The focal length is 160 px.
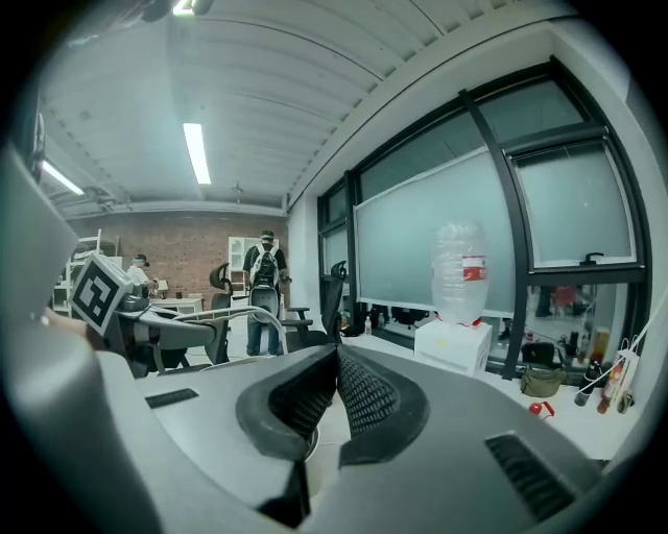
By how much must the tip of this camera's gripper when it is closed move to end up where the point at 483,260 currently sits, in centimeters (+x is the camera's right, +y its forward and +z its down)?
(61.9, 41.1, -8.2)

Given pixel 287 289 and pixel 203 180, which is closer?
pixel 203 180

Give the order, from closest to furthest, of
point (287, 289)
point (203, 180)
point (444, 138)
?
point (444, 138)
point (203, 180)
point (287, 289)

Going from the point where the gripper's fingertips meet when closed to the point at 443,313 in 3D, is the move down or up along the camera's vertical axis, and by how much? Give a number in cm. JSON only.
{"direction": "down", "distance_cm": 17.0}

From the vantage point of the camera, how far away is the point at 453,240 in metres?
0.56

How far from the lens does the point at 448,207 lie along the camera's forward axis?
1.09 m

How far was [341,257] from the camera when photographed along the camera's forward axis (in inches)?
94.27

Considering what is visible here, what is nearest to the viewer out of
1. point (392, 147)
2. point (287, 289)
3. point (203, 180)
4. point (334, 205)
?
point (392, 147)

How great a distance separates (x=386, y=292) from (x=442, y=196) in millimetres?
1094

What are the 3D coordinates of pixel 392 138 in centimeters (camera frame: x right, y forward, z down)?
(63.3, 143.8, -146.4)

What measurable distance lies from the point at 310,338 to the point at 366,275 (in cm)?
99.6

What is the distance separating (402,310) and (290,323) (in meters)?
1.14

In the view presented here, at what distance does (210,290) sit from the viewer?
2.72 meters

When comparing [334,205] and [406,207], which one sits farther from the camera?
[334,205]

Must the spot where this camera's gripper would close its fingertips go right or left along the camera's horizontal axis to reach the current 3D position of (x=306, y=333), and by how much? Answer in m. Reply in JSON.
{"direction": "left", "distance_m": 0.227}

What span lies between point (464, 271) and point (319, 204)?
9.166 feet

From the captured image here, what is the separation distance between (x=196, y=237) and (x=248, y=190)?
1.49 metres

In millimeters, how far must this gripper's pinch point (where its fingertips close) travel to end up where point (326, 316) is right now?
1419

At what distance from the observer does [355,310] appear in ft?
6.63

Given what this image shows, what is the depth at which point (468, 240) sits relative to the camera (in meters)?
0.53

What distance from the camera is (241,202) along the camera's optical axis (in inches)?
121.50

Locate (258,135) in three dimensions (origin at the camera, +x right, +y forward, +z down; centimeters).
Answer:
(-101.2, 155.3, -170.4)

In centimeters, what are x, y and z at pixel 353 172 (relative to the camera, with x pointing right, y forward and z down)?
(23.9, 210.8, -139.1)

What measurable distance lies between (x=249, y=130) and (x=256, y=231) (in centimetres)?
215.0

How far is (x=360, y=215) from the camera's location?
2025 millimetres

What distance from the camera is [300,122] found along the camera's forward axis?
1477mm
